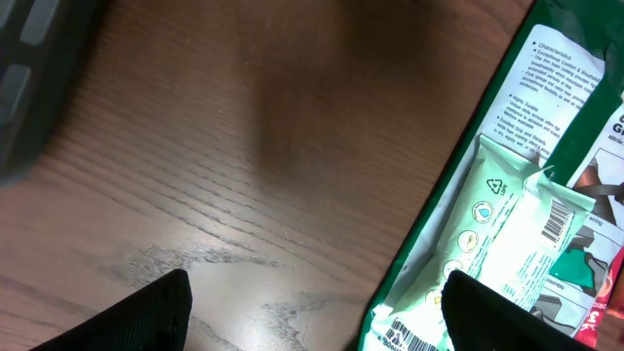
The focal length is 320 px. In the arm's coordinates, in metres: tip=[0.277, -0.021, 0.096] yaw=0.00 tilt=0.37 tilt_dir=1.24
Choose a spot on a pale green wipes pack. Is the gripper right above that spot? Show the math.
Pale green wipes pack: at (517, 218)
Going straight down, the gripper lands at: (291, 210)
Error right in the image ≈ 0.129 m
Error up in the image ≈ 0.001 m
Image right, in the arm's axes = (cos(yaw), sin(yaw)) = (cos(0.00), sin(0.00)) = (1.000, 0.000)
Image up, in the arm's axes = (-sin(yaw), cos(yaw)) = (0.000, 1.000)
Move = error right * image right + error up * image up = 0.129 * (1.000, 0.000) + 0.001 * (0.000, 1.000) = (0.129, 0.001) m
Target = tip + move = (0.277, -0.021) + (0.129, 0.001) = (0.406, -0.020) m
Distance to move = sqrt(0.129^2 + 0.001^2) = 0.129 m
Lined up (within 0.02 m)? 0.129 >= 0.02, so no
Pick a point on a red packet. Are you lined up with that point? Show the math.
Red packet: at (595, 315)
Going straight down, the gripper lands at: (291, 210)
Error right in the image ≈ 0.209 m
Error up in the image ≈ -0.073 m
Image right, in the arm's axes = (cos(yaw), sin(yaw)) = (cos(0.00), sin(0.00)) = (1.000, 0.000)
Image up, in the arm's axes = (-sin(yaw), cos(yaw)) = (0.000, 1.000)
Move = error right * image right + error up * image up = 0.209 * (1.000, 0.000) + (-0.073) * (0.000, 1.000) = (0.209, -0.073) m
Target = tip + move = (0.277, -0.021) + (0.209, -0.073) = (0.486, -0.094) m
Distance to move = sqrt(0.209^2 + (-0.073)^2) = 0.221 m
Lined up (within 0.02 m)? 0.221 >= 0.02, so no
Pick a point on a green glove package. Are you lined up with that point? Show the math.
Green glove package: at (549, 120)
Going straight down, the gripper lands at: (291, 210)
Error right in the image ≈ 0.159 m
Error up in the image ≈ 0.059 m
Image right, in the arm's axes = (cos(yaw), sin(yaw)) = (cos(0.00), sin(0.00)) = (1.000, 0.000)
Image up, in the arm's axes = (-sin(yaw), cos(yaw)) = (0.000, 1.000)
Move = error right * image right + error up * image up = 0.159 * (1.000, 0.000) + 0.059 * (0.000, 1.000) = (0.159, 0.059) m
Target = tip + move = (0.277, -0.021) + (0.159, 0.059) = (0.436, 0.038) m
Distance to move = sqrt(0.159^2 + 0.059^2) = 0.170 m
Lined up (within 0.02 m)? 0.170 >= 0.02, so no
